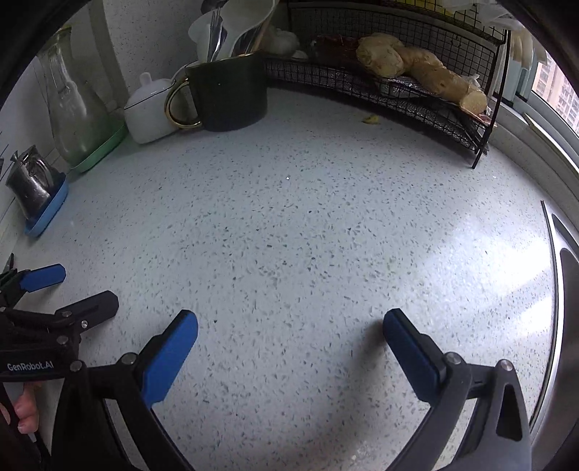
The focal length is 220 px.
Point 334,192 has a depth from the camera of 15.6 centimetres.
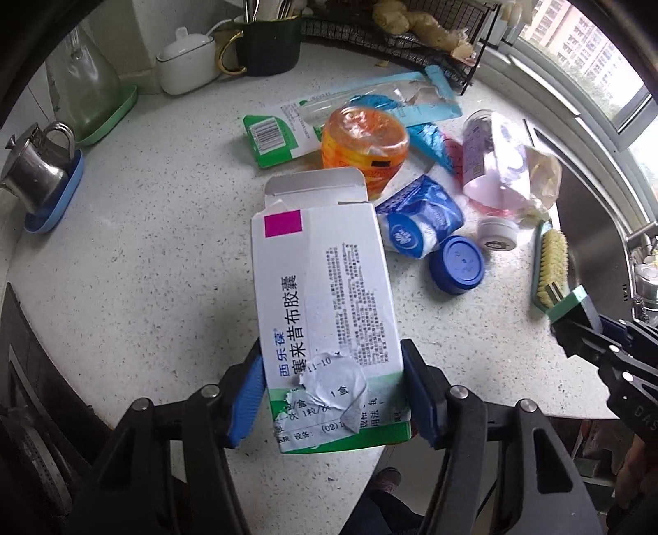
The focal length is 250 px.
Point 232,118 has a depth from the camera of 19.0 centimetres.
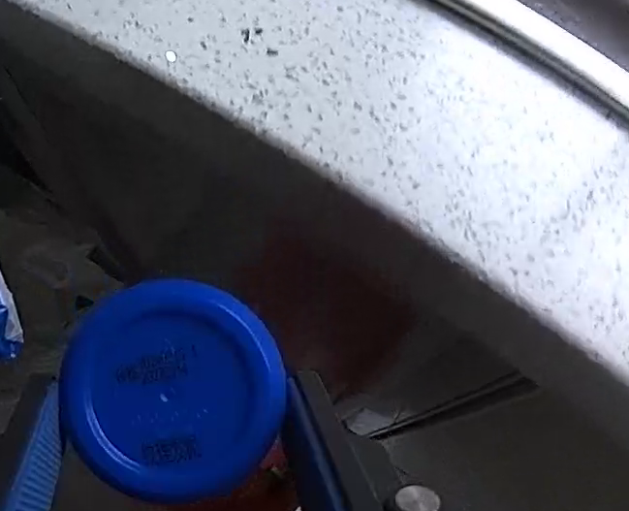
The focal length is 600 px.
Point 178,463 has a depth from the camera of 9.7 centimetres.
